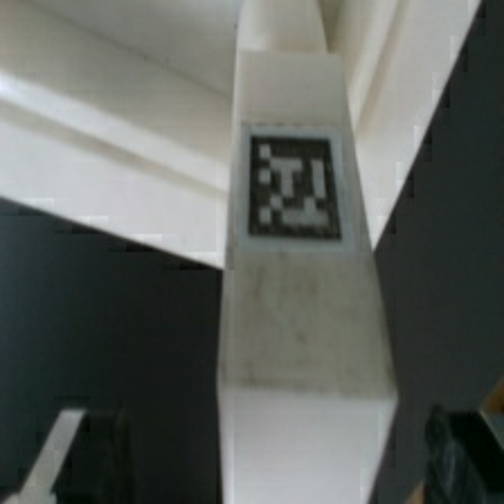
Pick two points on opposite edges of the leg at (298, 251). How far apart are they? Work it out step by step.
Real size ≈ 3.0 cm
Opposite edges: (228, 251), (370, 251)
Size in pixels = 370 - 228 = 142 px
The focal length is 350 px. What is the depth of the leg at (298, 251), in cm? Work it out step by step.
Depth = focal length · real size / size in pixels = 350 · 3.0 / 142 = 7.4 cm
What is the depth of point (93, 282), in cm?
19.2
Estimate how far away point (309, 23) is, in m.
0.117
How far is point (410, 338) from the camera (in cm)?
21.9
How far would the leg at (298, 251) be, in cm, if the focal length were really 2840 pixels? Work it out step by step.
Depth = focal length · real size / size in pixels = 2840 · 3.0 / 142 = 60.0 cm
